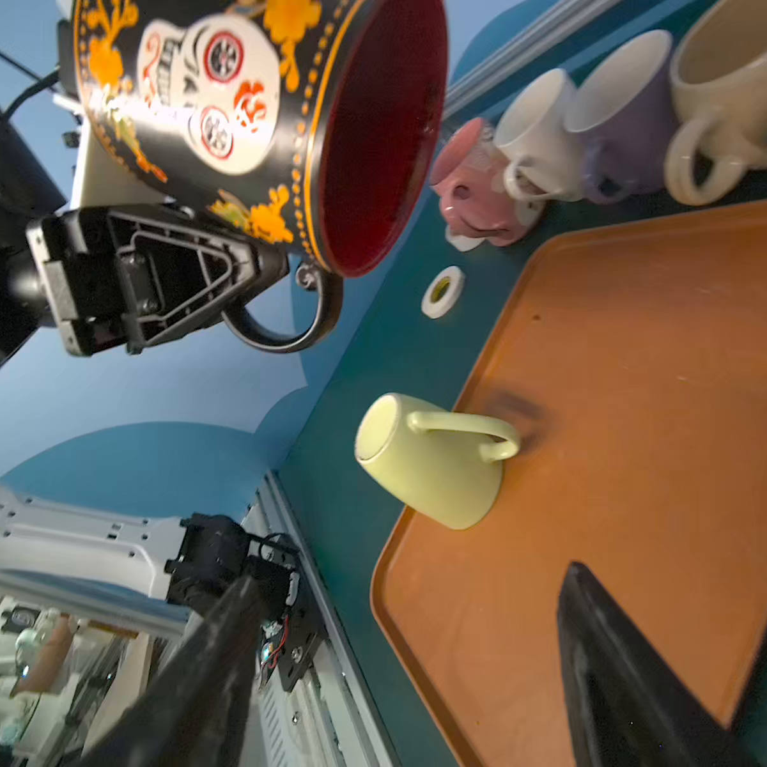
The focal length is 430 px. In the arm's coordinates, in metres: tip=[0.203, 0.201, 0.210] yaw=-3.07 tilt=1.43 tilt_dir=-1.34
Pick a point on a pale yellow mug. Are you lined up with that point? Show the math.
Pale yellow mug: pixel (433, 459)
Going straight down, the gripper lands at: (755, 761)
Error right in the image ≈ -0.098 m
Error up in the image ≈ 0.169 m
Image right, in the arm's axes = (cos(yaw), sin(yaw)) = (cos(-3.07), sin(-3.07)) = (-0.997, -0.072)
Image up, in the arm's axes = (-sin(yaw), cos(yaw)) = (0.072, -0.997)
Move = error right · image right + error up · image up = -0.098 · (-0.997, -0.072) + 0.169 · (0.072, -0.997) = (0.110, -0.161) m
New position = tip + move = (0.203, 0.201) + (0.110, -0.161) = (0.313, 0.040) m
Length of the move = √(0.110² + (-0.161)²) = 0.195 m
Lined up (within 0.02 m)? 0.195 ≥ 0.02, so no
